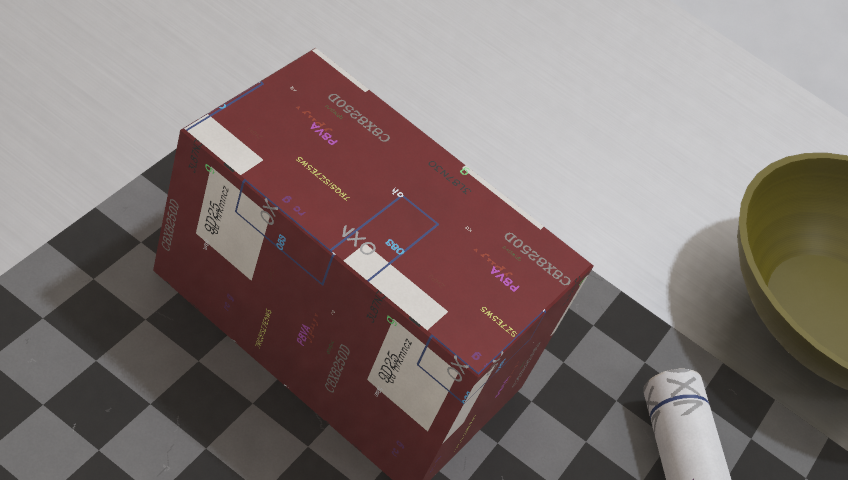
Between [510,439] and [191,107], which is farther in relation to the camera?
[191,107]

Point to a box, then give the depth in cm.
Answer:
(362,263), 38.5 cm

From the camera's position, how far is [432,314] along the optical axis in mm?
380

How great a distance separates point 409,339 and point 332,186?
54 mm

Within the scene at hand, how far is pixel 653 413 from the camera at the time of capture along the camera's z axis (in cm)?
45.9

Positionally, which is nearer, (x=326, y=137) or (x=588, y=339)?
(x=326, y=137)

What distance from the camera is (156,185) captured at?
477 millimetres

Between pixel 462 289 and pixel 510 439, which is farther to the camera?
pixel 510 439

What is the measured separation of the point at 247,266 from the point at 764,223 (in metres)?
0.223

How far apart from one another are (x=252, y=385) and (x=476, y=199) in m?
0.097

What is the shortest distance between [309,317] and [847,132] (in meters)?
0.315

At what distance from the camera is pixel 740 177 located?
0.568 m

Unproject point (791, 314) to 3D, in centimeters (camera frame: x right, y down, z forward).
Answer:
(14.4, 2.9, 51.8)

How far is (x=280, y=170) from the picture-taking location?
0.400 meters

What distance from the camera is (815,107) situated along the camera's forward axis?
61.5 cm

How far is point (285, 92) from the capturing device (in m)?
0.422

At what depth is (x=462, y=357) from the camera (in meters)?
0.373

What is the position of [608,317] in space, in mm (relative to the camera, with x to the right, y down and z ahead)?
(69, 29, 496)
